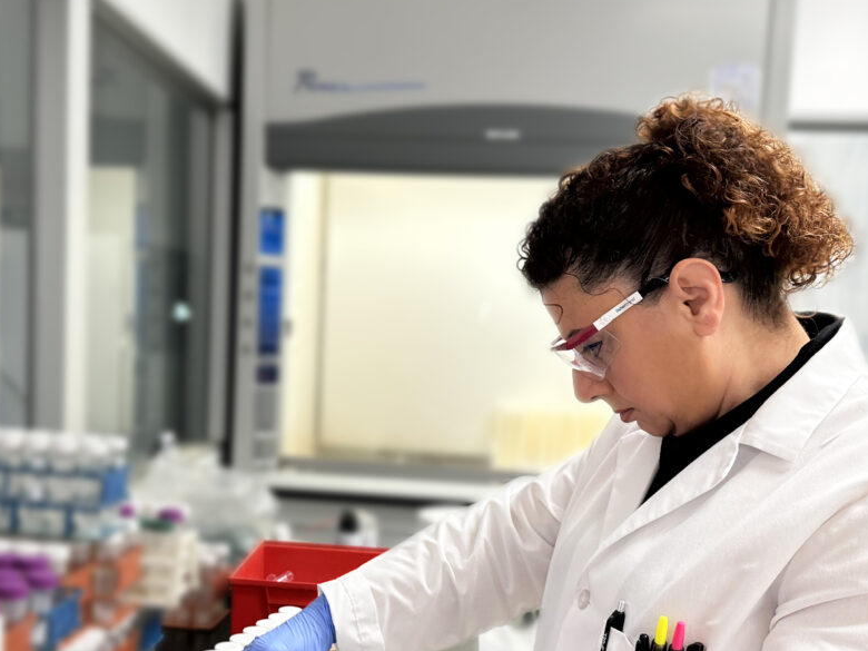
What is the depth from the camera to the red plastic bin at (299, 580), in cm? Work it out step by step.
Edge pixels: (230, 610), (384, 548)
Actual size across the line of sight ~ 22.0 cm
Size in pixels = sqrt((384 - 230)**2 + (610 - 548)**2) = 166 px
Focal length ~ 920 px
Depth = focal length * actual size / size in pixels = 920 * 22.0 / 166 = 121.9 cm
